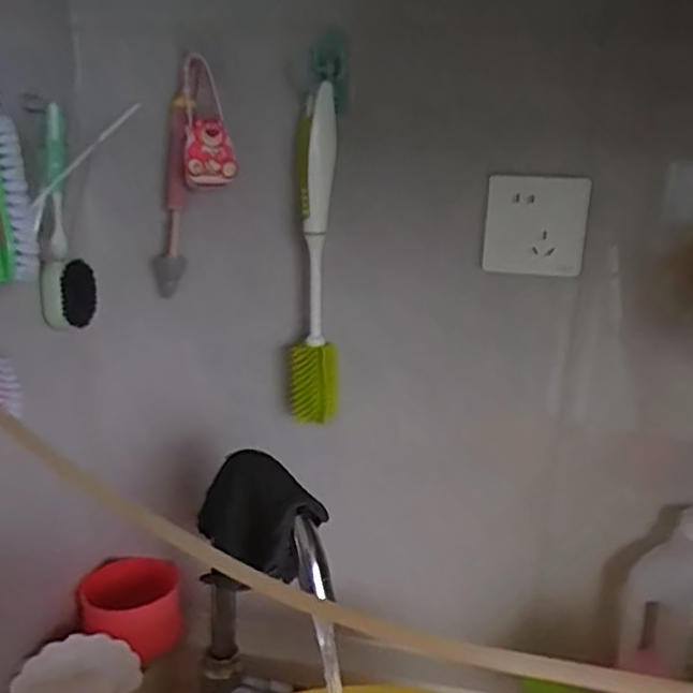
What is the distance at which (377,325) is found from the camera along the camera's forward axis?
2.269ft

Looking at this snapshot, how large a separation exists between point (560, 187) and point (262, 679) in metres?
0.548

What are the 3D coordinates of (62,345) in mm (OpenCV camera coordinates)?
(-269, -1, 643)

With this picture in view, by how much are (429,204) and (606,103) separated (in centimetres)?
18.5

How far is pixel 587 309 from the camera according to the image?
0.636m

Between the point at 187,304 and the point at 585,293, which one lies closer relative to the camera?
the point at 585,293

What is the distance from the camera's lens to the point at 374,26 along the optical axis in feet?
1.899

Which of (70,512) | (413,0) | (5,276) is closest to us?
(5,276)

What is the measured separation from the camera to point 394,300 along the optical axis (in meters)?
0.685

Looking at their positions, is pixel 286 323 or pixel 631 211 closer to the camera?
pixel 631 211

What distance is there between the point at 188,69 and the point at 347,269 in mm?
242

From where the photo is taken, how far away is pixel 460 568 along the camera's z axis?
27.60 inches

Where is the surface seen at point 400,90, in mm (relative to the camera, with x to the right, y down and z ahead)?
(49, -231, 610)

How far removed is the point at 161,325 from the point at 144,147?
0.572 feet

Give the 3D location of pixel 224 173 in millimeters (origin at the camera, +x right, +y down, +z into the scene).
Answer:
(-116, -165, 647)

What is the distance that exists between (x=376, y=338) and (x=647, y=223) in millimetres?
275

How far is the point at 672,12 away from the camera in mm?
584

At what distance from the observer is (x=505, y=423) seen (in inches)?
27.37

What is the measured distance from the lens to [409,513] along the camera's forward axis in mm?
722

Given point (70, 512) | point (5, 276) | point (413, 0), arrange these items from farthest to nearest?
1. point (70, 512)
2. point (413, 0)
3. point (5, 276)

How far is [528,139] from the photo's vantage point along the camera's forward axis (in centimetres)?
64.4

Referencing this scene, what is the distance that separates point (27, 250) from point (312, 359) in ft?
0.876
